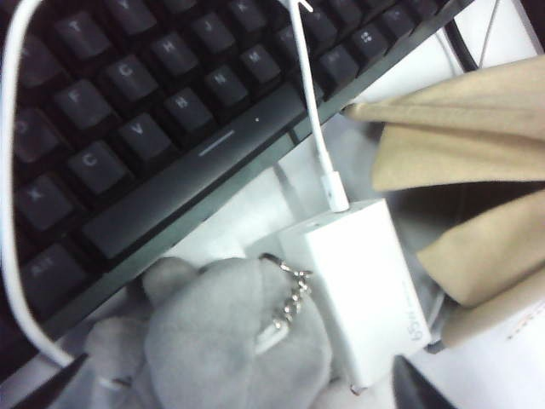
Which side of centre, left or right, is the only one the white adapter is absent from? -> left
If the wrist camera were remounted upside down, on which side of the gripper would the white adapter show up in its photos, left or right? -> left
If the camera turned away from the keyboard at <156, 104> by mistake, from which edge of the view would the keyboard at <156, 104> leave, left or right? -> left
